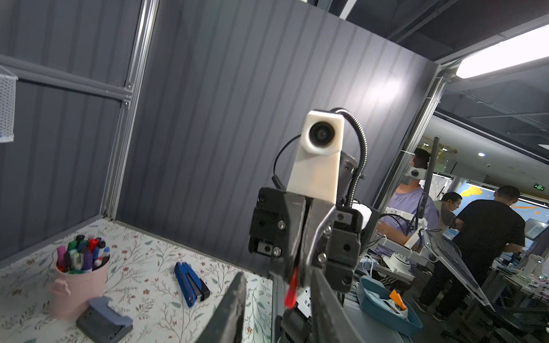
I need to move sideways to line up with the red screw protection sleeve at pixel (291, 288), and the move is 1.2 cm right.
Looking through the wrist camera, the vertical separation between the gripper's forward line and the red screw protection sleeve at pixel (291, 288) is 4.2 cm down.
